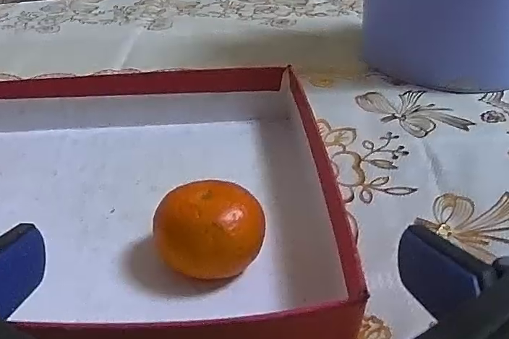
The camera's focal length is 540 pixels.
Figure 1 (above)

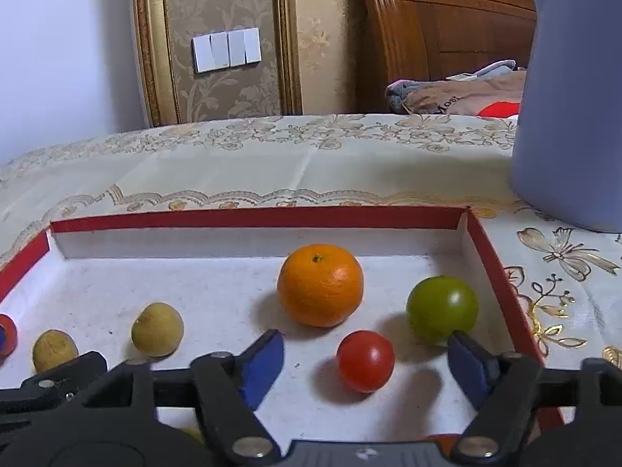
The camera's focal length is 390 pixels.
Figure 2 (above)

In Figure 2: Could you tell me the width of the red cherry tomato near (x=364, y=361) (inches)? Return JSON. {"value_in": 1.0}
